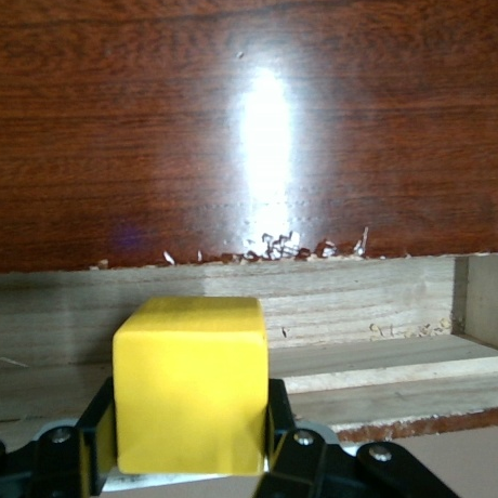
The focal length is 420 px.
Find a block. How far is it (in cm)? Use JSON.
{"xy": [191, 383], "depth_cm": 13.3}
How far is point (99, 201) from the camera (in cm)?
13.4
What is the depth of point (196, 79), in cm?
13.6
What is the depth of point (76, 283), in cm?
21.9
